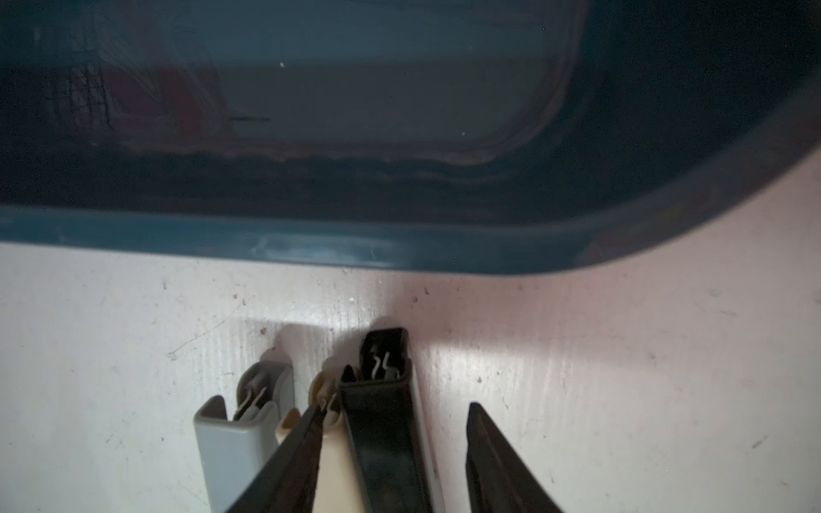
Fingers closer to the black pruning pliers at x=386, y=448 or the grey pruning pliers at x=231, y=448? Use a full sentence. From the fingertips, the nearer of the grey pruning pliers at x=231, y=448 and the black pruning pliers at x=386, y=448 is the black pruning pliers.
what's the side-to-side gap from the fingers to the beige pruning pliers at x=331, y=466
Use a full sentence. In the left-right direction, the beige pruning pliers at x=331, y=466 is displaced from the claw by 1.0 inches to the left.
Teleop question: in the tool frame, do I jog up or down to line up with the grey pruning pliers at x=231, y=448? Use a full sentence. In the end effector's frame, the vertical direction toward the grey pruning pliers at x=231, y=448 is down.
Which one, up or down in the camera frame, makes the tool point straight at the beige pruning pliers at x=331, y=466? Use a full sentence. As shown by the wrist cam, the gripper reaches the beige pruning pliers at x=331, y=466 in aim by moving down.
